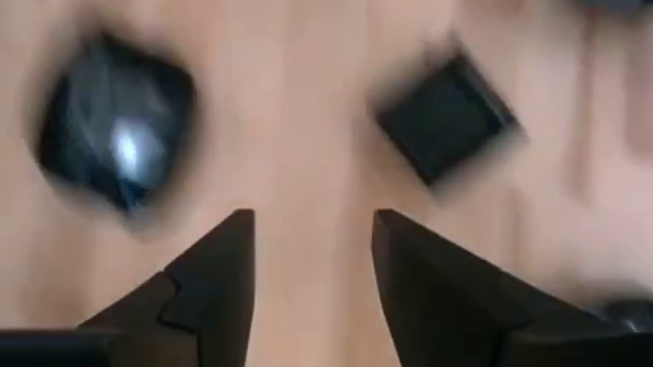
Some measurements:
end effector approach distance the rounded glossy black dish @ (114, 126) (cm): 14.2
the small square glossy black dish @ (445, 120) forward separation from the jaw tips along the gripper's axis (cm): 15.9
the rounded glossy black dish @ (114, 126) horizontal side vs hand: left
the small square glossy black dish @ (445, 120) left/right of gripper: right
